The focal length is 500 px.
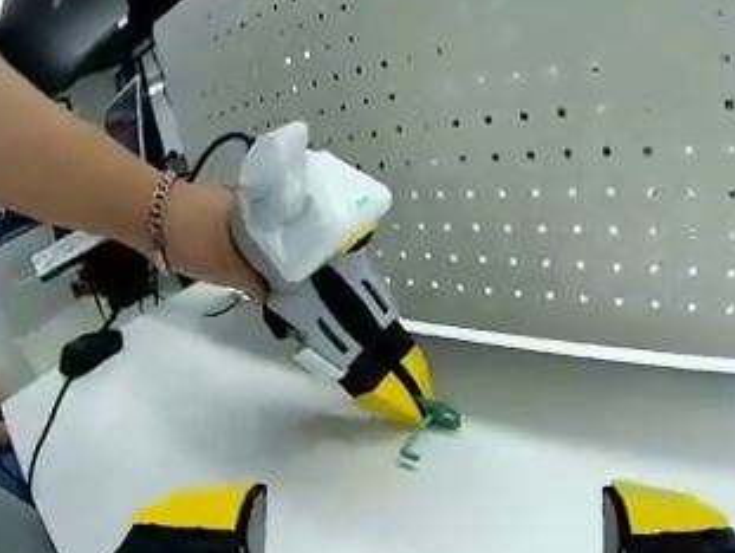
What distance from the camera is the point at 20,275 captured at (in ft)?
11.29

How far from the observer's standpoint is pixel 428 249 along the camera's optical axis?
0.40 m

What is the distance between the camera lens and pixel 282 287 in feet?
0.94

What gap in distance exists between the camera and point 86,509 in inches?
12.44

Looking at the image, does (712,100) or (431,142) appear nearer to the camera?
(712,100)

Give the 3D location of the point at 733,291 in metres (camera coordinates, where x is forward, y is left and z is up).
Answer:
(0.248, -0.224, -0.012)

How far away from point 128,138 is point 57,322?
118.04 inches

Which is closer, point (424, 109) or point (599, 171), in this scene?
point (599, 171)

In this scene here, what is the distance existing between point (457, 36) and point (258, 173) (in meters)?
0.16

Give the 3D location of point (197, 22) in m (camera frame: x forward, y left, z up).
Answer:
(0.466, 0.190, 0.268)

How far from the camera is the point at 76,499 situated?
32.7 centimetres

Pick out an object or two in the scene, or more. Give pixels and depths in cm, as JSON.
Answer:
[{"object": "green hook", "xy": [433, 421], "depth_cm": 32.3}]

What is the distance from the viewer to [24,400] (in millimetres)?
517

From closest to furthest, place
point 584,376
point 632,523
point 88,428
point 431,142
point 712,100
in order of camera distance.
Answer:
point 632,523 → point 712,100 → point 584,376 → point 431,142 → point 88,428

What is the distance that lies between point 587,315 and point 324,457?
0.21 meters

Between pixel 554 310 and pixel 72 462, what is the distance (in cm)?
43.6

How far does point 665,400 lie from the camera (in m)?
0.27

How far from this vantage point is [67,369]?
1.779ft
